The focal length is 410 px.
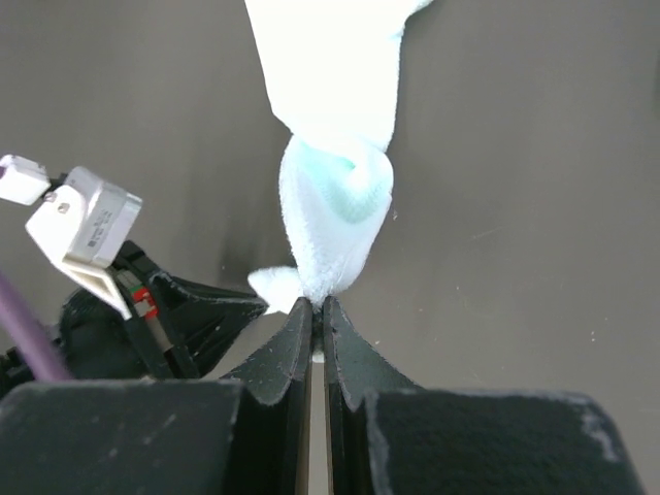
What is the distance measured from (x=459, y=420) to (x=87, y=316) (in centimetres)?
25.3

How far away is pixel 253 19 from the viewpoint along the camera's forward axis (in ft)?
1.14

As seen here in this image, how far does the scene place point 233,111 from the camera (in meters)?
0.36

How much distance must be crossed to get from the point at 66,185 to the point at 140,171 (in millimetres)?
184

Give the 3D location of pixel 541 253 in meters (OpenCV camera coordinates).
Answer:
(0.169, 0.002, 0.321)

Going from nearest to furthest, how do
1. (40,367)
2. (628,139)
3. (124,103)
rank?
(40,367) → (628,139) → (124,103)

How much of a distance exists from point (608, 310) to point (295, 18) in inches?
13.79

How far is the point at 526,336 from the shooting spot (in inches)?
12.69

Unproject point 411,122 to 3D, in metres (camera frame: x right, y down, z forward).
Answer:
(0.068, -0.107, 0.335)

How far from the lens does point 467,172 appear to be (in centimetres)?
32.9

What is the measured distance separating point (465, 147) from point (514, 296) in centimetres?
12.7

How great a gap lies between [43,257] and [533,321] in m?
0.44

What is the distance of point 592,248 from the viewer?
1.036ft

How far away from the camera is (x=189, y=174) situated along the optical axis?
361 millimetres

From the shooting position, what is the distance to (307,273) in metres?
0.15

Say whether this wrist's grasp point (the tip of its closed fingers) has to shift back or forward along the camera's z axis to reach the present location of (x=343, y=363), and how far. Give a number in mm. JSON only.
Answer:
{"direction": "back", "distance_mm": 63}

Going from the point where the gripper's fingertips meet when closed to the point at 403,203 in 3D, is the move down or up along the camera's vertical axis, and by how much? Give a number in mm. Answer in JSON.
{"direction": "up", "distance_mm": 59}

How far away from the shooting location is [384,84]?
0.33 meters

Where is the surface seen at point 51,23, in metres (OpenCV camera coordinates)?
(-0.266, -0.217, 0.381)

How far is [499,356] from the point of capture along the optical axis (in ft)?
1.07

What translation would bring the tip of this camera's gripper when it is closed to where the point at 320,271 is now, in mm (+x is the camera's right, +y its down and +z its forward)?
(0, -12, 2)

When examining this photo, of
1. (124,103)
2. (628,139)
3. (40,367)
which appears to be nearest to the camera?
(40,367)

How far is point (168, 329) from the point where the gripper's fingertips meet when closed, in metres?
0.13

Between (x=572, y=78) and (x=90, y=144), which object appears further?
(x=90, y=144)

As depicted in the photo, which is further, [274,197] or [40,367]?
[274,197]

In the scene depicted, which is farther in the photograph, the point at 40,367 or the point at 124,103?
the point at 124,103

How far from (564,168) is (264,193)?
0.25 m
